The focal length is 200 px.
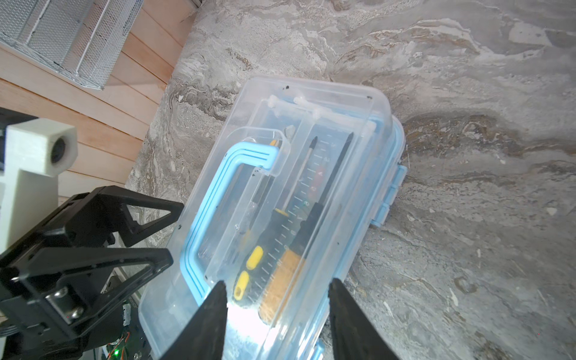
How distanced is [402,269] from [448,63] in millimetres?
218

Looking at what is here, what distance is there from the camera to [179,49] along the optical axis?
663mm

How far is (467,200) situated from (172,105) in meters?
0.601

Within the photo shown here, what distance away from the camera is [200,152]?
417 mm

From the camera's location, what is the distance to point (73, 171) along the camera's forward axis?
1.730 ft

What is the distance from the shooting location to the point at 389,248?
0.676 ft

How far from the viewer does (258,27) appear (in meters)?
0.428

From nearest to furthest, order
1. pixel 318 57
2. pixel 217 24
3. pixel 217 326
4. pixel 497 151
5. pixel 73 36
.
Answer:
pixel 217 326
pixel 497 151
pixel 318 57
pixel 73 36
pixel 217 24

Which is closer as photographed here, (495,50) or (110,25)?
(495,50)

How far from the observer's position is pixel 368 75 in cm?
27.0

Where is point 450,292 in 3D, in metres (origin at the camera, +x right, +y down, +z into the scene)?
(0.155, 0.094, 0.176)

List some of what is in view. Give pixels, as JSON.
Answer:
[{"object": "clear lid", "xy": [274, 199]}]

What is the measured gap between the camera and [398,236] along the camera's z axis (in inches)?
8.09

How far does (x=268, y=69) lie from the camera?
37.6cm

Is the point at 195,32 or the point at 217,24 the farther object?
the point at 195,32

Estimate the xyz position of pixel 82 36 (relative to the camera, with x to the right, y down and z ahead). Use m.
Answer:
(-0.406, -0.281, 0.425)

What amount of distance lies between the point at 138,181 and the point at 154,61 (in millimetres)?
356

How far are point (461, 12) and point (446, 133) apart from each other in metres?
0.142
